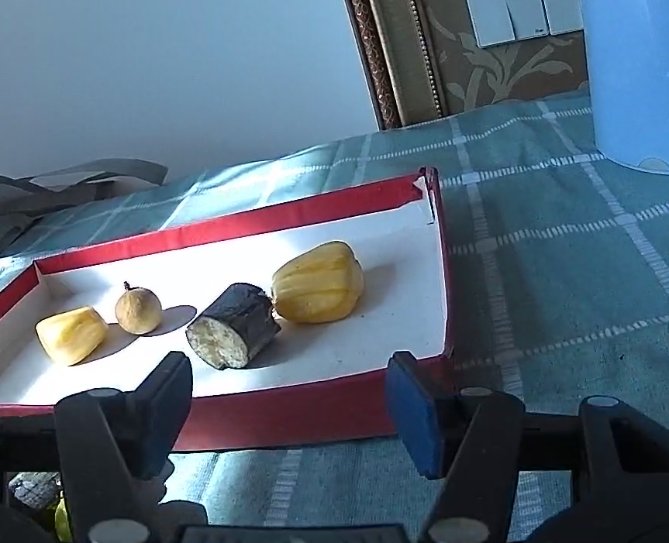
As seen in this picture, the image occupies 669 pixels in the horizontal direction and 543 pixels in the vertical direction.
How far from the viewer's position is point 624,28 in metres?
0.332

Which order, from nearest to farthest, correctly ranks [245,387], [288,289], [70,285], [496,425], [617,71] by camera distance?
[496,425], [245,387], [288,289], [617,71], [70,285]

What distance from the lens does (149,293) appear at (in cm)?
33.7

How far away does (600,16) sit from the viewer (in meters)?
0.351

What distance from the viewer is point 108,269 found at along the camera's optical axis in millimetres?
415

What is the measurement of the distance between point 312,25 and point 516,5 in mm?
254

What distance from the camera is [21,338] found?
1.229 ft

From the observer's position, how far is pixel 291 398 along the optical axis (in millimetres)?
209

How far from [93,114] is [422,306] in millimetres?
662

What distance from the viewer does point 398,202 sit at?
14.54 inches

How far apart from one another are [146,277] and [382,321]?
0.625 ft

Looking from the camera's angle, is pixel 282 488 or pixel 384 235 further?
pixel 384 235

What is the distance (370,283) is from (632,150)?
21.4cm

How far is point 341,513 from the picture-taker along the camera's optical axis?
195 millimetres

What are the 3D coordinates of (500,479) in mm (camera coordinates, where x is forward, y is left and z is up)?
(71, -22, -27)

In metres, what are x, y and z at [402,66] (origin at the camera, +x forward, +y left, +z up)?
(0.618, -0.079, 0.228)

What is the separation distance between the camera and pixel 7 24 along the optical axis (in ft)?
2.344

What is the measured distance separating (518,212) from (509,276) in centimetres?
7.7

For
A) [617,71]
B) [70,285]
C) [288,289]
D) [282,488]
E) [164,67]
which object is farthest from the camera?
[164,67]

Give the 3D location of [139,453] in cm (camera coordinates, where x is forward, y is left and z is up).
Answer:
(9.3, 3.3, -3.2)

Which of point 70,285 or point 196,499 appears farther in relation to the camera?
point 70,285

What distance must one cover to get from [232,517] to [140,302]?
16.6cm

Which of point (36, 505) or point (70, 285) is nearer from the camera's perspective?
point (36, 505)
